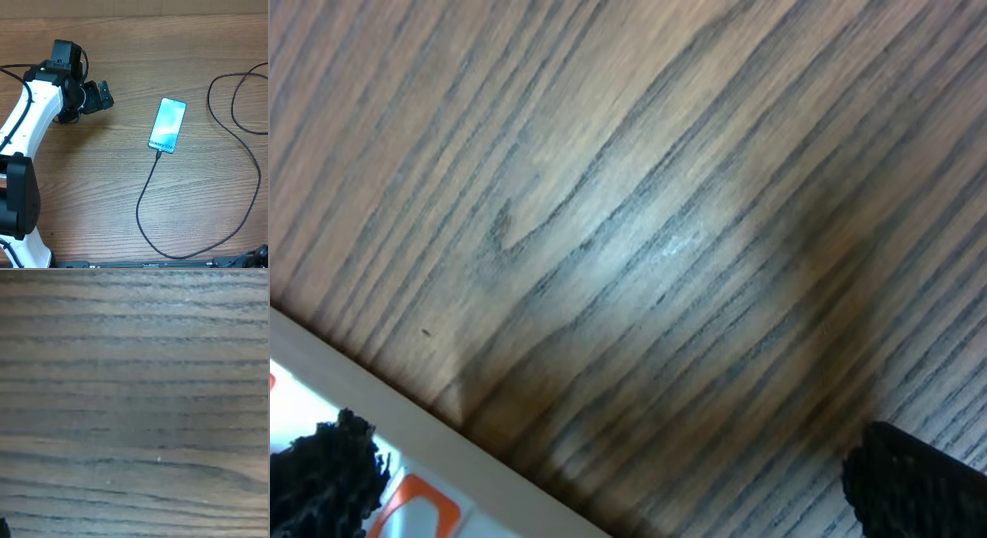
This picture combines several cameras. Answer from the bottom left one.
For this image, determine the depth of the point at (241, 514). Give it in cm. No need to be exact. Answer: 19cm
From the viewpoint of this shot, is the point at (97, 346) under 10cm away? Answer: no
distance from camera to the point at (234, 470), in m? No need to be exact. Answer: 0.19m
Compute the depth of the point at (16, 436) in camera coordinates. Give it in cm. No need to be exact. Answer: 17cm
